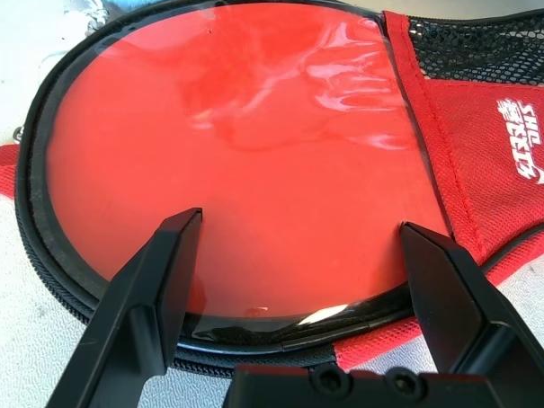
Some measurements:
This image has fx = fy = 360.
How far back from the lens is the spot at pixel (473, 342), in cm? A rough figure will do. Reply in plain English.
Looks like 8 cm.
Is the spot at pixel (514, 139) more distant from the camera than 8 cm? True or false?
True.
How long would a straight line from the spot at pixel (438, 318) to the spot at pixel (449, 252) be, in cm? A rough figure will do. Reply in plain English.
That's roughly 2 cm.
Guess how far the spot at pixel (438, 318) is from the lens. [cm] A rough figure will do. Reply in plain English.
The spot at pixel (438, 318) sits about 9 cm away.
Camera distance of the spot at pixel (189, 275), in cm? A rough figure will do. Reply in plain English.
The depth is 11 cm.
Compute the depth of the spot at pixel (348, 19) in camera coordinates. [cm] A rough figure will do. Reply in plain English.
Looks like 17 cm.
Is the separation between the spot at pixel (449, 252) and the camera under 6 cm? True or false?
False.
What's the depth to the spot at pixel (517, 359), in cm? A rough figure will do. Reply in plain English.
It's about 7 cm away.
